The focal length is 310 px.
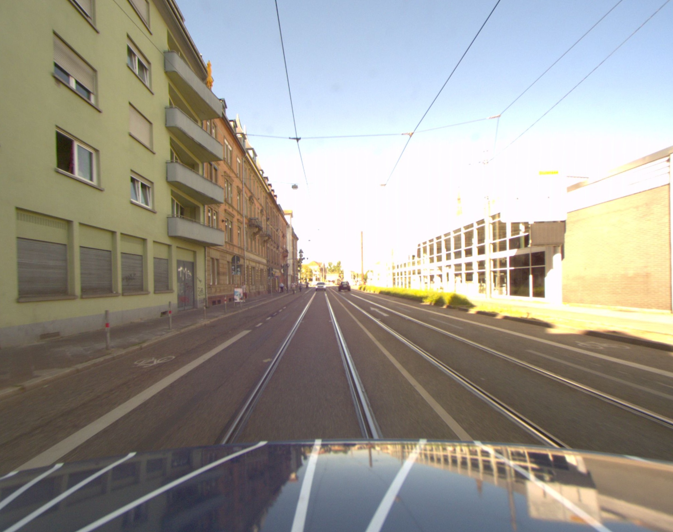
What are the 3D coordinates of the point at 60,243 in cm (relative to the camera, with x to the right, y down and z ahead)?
(-836, -67, 888)

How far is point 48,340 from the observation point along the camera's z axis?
8.02 metres

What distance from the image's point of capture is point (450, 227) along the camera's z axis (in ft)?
99.4

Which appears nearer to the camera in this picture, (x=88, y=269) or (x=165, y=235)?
(x=88, y=269)

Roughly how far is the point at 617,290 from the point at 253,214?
3090 cm

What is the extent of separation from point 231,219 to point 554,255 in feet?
74.4

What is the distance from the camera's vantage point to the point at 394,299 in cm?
2698

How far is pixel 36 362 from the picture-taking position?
251 inches

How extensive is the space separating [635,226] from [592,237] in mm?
1936

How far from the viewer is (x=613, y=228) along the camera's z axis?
13959mm

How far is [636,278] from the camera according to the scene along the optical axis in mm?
12955

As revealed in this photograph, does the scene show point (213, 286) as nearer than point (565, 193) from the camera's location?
No

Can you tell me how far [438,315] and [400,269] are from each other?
34336 mm

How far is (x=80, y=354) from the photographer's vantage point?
7101 millimetres

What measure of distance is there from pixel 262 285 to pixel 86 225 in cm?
2948

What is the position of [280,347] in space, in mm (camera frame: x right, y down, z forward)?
(-1538, 2147, 7991)

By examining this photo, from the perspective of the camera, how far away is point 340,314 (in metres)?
15.6

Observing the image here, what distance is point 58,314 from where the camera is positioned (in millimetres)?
8440

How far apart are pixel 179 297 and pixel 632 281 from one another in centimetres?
2070

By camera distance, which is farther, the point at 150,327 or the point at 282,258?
the point at 282,258

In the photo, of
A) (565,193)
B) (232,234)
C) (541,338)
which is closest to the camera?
(541,338)

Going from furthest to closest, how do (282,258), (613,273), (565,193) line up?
(282,258)
(565,193)
(613,273)

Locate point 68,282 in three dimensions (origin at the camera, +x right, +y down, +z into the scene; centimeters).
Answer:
(-828, 51, 899)
